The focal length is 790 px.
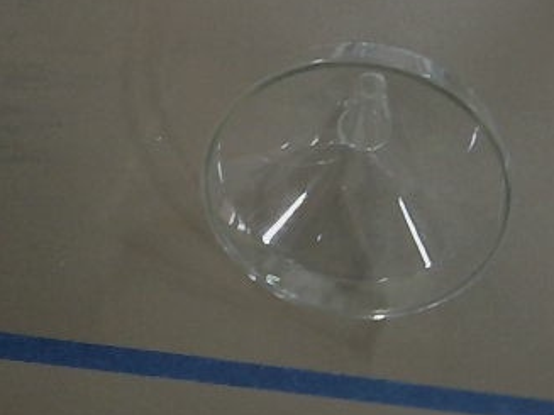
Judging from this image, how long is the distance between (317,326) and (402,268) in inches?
1.85

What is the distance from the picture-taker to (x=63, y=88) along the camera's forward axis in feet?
1.09

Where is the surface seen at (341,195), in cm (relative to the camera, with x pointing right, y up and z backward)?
(2.8, 0.5, -34.7)

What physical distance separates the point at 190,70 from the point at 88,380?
142 mm

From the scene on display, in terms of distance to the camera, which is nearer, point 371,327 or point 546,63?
point 371,327

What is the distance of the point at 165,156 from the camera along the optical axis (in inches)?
13.17

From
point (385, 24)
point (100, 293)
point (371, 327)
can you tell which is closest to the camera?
point (100, 293)

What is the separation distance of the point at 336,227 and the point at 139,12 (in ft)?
0.43

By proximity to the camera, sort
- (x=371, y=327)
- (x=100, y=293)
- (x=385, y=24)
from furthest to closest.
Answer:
(x=385, y=24) > (x=371, y=327) > (x=100, y=293)

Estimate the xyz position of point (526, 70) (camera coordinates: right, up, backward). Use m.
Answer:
(0.126, 0.070, -0.398)

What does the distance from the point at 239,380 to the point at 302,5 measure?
18.0cm

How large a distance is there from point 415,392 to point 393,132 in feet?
0.38

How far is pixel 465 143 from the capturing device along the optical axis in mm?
373

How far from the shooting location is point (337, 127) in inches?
14.06

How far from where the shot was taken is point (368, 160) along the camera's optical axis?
1.167 ft

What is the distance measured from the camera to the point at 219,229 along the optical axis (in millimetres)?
327

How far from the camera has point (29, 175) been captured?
0.32 meters

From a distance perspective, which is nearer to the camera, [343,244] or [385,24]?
[343,244]

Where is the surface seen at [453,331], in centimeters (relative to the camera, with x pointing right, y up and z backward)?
(7.5, -5.3, -34.0)

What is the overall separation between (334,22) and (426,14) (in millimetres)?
50

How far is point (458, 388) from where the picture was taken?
33.2cm

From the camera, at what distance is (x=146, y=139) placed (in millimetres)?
335

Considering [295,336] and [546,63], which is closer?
[295,336]
